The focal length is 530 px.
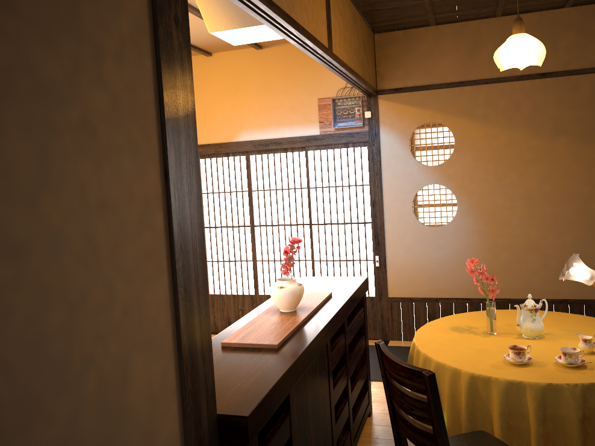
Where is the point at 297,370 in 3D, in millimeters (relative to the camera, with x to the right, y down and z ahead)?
(1, 598, 2188)

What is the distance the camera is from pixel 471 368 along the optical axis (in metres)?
2.69

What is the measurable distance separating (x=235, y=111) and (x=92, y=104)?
4538 mm

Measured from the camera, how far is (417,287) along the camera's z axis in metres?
5.26

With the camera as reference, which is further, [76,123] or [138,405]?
[138,405]

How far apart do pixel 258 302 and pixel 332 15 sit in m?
3.31

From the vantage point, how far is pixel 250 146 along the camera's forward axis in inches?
221

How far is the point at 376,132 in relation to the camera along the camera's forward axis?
5.21 meters

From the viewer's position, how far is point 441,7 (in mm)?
4432

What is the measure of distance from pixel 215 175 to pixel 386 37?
3915mm

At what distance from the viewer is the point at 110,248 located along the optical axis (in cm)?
125

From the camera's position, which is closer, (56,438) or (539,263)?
(56,438)

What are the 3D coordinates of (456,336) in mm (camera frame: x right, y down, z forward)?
(950, 678, 3202)

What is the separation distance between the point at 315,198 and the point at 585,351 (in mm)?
4912

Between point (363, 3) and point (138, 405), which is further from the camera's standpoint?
point (363, 3)

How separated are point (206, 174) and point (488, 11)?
128 inches

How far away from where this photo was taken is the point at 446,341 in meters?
3.13

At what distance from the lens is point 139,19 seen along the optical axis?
54.4 inches

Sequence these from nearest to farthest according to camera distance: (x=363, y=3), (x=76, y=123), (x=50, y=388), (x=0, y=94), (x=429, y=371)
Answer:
(x=0, y=94), (x=50, y=388), (x=76, y=123), (x=429, y=371), (x=363, y=3)

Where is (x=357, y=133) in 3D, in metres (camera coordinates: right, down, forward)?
(0.59, -0.89, 5.27)

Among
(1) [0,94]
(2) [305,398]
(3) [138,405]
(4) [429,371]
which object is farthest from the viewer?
(2) [305,398]

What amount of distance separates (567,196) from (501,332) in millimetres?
2148

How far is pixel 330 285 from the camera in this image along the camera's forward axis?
3541mm
